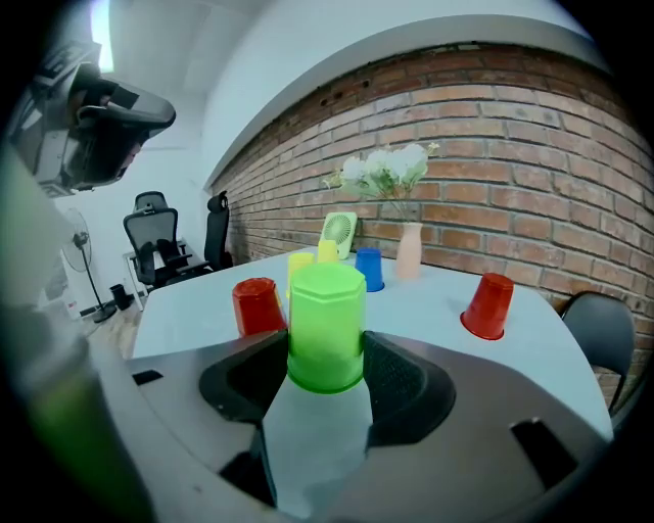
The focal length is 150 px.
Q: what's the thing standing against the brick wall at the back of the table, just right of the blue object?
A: it's a pale pinkish vase with white flowers in it.
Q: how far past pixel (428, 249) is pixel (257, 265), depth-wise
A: 8.5 centimetres.
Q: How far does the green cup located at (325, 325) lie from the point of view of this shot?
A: 7.8 centimetres.
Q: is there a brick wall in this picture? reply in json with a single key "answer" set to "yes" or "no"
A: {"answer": "yes"}
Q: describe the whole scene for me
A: a fisheye view from a gripper shows a white table with colorful plastic cups on it, including red, yellow, blue and a green one right by the gripper. there's also a vase of white flowers and a small green fan-like object near a brick wall. black office chairs and a standing fan are off to the left, with a dark chair on the right.
